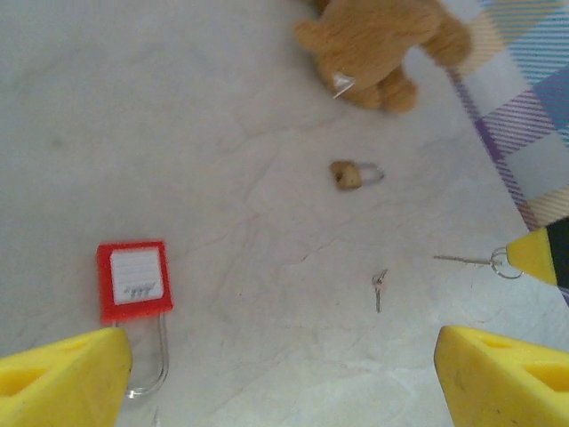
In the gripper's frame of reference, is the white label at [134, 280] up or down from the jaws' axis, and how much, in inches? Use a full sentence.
The TCP, moving up or down in the gripper frame to center on the white label at [134, 280], needs to go 2.0 inches down.
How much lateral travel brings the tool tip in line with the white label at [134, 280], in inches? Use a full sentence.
Measured sideways from the fingers, the position of the white label at [134, 280] is 3.4 inches left.
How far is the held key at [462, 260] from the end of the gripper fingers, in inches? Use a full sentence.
The distance separating the held key at [462, 260] from the fingertips is 15.6 inches.
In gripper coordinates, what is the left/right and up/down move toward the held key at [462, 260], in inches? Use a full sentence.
To line the gripper up with the held key at [462, 260] in its own frame, it should move 8.8 inches right and 6.4 inches down.
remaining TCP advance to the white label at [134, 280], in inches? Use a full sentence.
In the pointing direction, the distance still to close between the jaws and the white label at [134, 280] is 3.9 inches.
